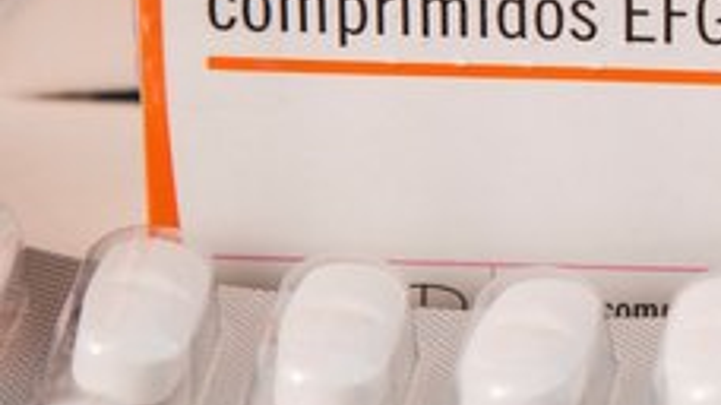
How far does pixel [431, 20] lie from the point of view of this shot?
Depth: 42.4 cm.

Give the depth of the white pill at [140, 321] relative to the camera.
Somewhere near 41.6 cm.

What's the camera depth reading for pixel [507, 52]?
Depth: 42.4 cm.

From this vantage point, how far off is pixel [109, 175]?
45.6 cm.

Need depth of pixel [216, 7] from the camera.
Pixel [216, 7] sits about 42.3 cm away.

